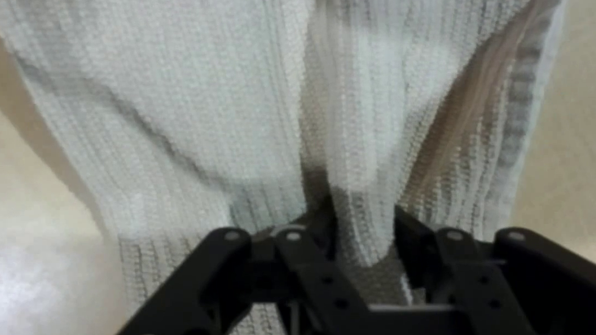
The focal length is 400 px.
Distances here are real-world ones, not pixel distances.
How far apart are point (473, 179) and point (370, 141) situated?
0.05 m

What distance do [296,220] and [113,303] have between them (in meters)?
0.08

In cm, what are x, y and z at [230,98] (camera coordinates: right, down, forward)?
(-2.5, -2.6, 15.1)

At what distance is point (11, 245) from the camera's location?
0.481 ft

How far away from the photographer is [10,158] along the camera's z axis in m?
0.14

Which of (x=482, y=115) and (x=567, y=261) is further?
(x=482, y=115)

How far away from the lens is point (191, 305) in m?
0.09

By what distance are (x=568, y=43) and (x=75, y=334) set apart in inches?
9.52

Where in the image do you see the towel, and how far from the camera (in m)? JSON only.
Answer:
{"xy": [186, 114], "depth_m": 0.147}

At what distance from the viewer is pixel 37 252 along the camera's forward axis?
14.9 centimetres

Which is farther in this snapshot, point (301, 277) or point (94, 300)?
point (94, 300)

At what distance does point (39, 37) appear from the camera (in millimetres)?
131

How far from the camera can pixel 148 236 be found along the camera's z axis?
0.495ft

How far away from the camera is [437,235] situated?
0.12 meters

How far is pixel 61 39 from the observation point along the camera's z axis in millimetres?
133

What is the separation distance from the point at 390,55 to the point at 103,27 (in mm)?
102

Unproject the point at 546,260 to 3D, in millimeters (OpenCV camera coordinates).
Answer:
(68, 26, 113)

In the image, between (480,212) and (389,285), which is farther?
(480,212)
